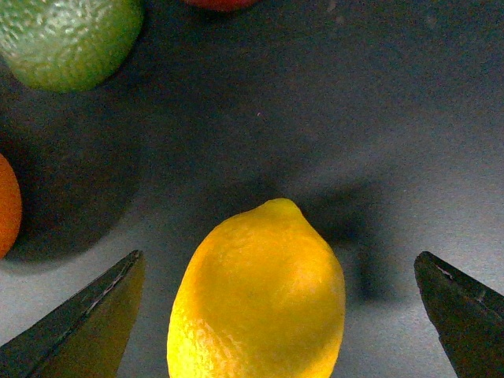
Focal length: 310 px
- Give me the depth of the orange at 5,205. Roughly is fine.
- 16 cm
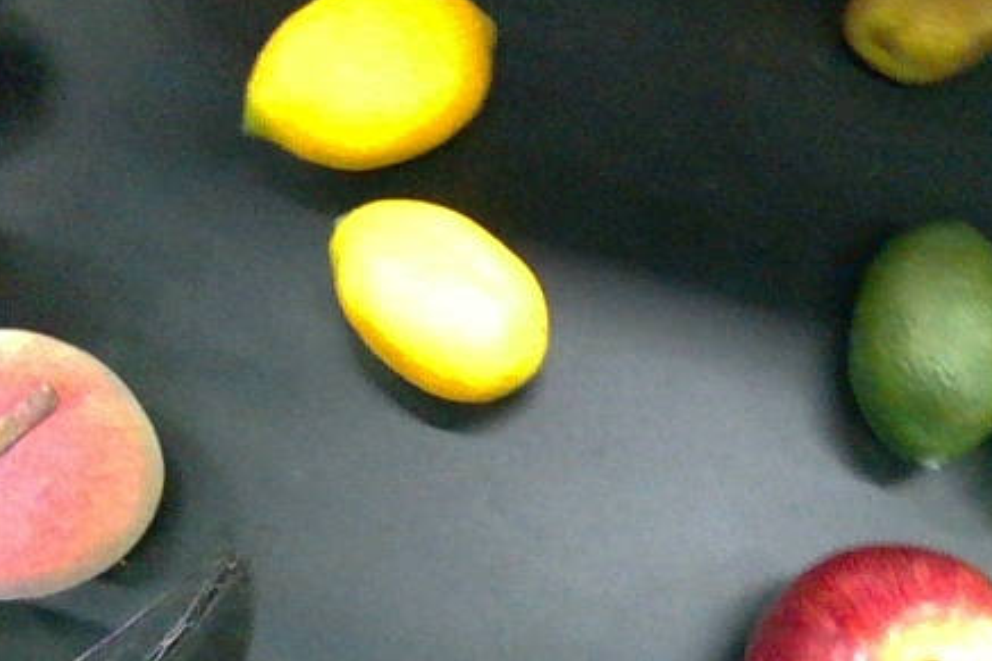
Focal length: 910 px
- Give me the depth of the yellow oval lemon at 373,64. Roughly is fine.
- 31 cm
